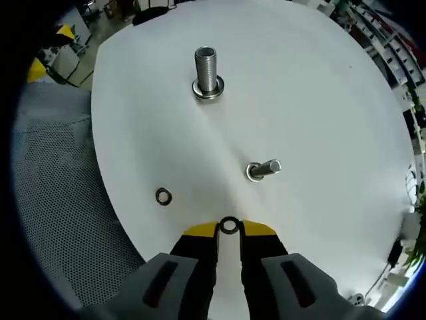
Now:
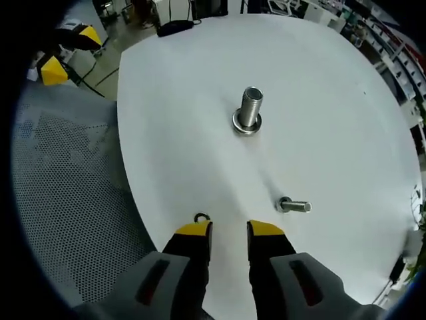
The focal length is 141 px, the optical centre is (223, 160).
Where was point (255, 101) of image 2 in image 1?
[207, 58]
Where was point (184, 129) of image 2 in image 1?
[148, 103]
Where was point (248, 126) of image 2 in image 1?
[209, 90]
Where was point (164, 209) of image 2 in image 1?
[129, 186]
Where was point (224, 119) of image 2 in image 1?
[186, 88]
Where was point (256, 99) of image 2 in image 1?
[208, 56]
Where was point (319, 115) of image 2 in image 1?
[294, 80]
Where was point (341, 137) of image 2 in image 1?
[323, 103]
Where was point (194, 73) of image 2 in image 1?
[162, 52]
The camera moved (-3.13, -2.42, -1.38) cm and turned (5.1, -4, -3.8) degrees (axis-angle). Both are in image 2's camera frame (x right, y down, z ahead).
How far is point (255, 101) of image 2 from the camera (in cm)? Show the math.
Same point in image 1: (207, 58)
Lens distortion: too large to triangulate
Depth by eye: about 12.0 cm
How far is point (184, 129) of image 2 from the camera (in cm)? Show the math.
Same point in image 1: (148, 103)
Lens distortion: too large to triangulate
Depth by eye: about 18.4 cm
